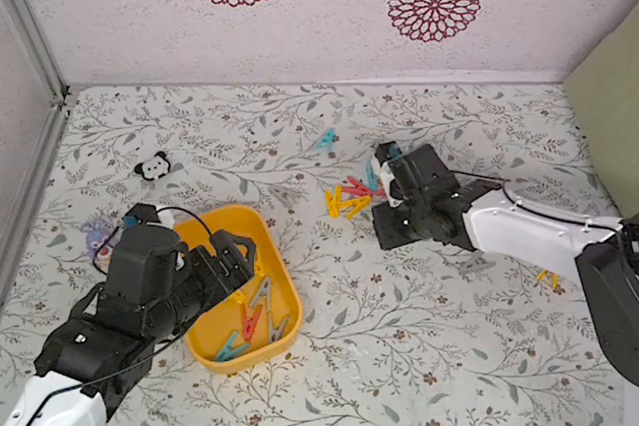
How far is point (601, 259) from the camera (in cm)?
52.6
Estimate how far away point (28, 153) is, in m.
1.187
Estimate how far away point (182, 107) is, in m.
1.209
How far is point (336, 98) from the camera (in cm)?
122.7
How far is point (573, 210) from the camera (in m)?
1.063
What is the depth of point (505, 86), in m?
1.249
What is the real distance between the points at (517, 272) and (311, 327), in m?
0.335
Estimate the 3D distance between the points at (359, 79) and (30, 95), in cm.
63.7
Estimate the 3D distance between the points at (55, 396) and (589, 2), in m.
1.060
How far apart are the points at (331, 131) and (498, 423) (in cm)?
56.3
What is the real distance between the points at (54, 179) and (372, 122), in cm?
58.0
